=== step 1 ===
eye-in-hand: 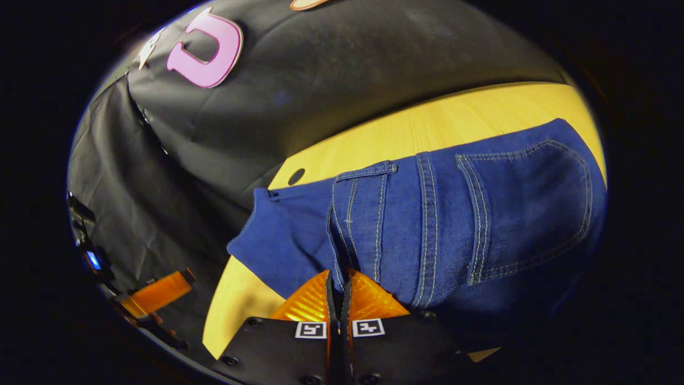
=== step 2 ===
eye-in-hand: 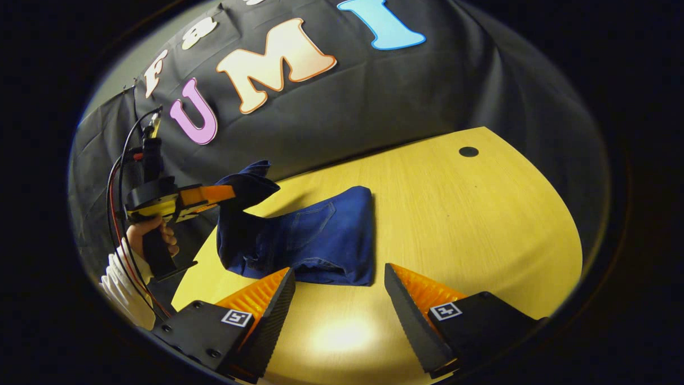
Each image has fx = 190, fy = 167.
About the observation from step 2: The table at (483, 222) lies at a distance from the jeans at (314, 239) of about 12.7 inches.
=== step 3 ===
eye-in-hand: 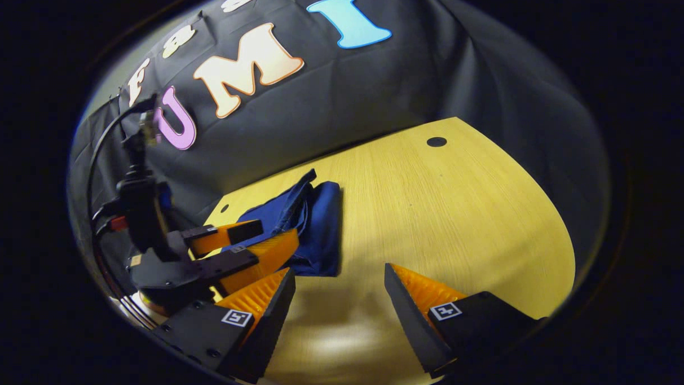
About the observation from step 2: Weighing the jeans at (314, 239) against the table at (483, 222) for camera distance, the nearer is the table.
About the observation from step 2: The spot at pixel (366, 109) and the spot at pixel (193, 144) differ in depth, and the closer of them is the spot at pixel (366, 109).
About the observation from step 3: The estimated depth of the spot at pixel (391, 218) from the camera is 12.5 inches.
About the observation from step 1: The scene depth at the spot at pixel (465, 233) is 3.6 inches.
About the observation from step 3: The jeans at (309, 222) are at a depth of 13.5 inches.
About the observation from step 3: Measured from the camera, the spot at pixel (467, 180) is 11.5 inches away.
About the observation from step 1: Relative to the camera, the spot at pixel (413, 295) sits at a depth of 3.6 inches.
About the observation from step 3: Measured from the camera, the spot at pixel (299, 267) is 11.2 inches away.
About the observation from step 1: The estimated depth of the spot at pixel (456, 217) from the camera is 4.0 inches.
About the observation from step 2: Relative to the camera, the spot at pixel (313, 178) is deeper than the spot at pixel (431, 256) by 14.6 inches.
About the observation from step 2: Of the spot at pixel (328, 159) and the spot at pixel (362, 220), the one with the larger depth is the spot at pixel (328, 159).
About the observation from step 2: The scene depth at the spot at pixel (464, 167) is 14.3 inches.
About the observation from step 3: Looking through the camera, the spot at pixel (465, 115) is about 18.0 inches away.
